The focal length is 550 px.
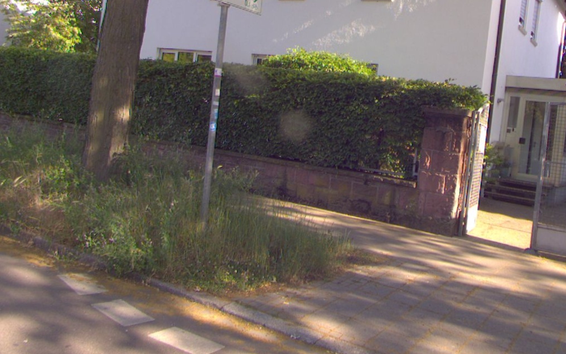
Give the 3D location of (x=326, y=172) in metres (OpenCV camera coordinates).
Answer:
(0.72, -0.07, 8.91)

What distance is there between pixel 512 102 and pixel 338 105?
312 inches

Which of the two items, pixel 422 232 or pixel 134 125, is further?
pixel 422 232

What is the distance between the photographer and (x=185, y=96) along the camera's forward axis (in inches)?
417

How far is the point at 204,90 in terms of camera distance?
10.5m

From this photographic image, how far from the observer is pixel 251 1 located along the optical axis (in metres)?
5.90

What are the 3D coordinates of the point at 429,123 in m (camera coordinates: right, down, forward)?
(2.15, -0.75, 7.81)

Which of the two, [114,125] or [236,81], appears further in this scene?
[236,81]

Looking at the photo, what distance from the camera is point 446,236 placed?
7.65 meters

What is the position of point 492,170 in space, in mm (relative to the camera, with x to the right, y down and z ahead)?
(4585, -111, 11566)

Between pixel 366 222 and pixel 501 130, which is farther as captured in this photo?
pixel 501 130

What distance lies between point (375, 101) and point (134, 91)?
140 inches

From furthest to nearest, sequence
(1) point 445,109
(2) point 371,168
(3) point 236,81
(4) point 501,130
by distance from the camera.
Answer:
(4) point 501,130
(3) point 236,81
(2) point 371,168
(1) point 445,109

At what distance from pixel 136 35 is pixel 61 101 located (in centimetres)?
694

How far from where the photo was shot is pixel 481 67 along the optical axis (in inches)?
482

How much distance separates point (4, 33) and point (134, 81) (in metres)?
20.5

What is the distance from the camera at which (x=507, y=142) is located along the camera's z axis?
14.0m

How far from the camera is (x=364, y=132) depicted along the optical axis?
8678mm

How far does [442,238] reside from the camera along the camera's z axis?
7.54m

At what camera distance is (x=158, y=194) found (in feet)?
19.9

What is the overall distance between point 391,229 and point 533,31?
11585 millimetres

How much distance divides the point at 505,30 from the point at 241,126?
771 cm

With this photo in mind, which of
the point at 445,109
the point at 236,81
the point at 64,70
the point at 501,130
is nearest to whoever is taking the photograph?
the point at 445,109
